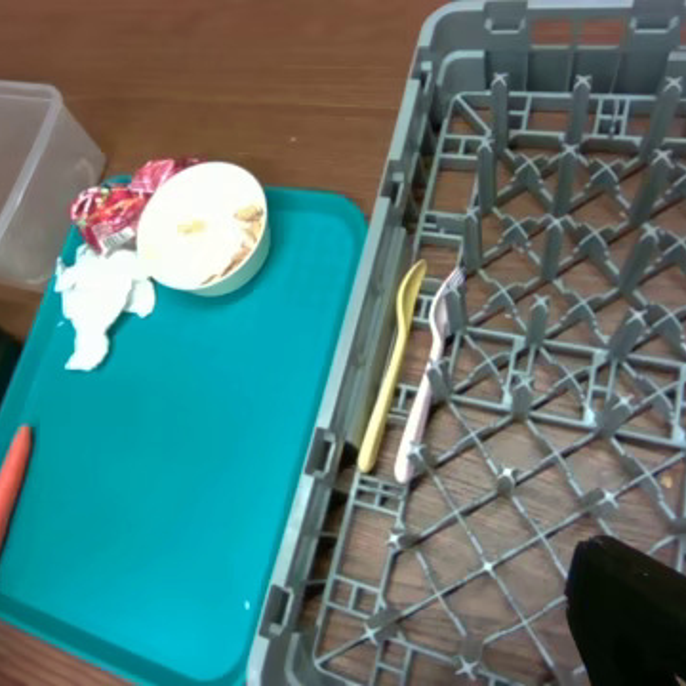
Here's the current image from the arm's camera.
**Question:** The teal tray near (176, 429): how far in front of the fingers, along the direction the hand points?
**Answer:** I'd say 14.4 inches.

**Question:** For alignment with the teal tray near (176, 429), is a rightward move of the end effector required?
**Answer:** No

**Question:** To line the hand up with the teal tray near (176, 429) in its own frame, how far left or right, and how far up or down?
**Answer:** It's 3.5 inches to the left and 8.3 inches down.

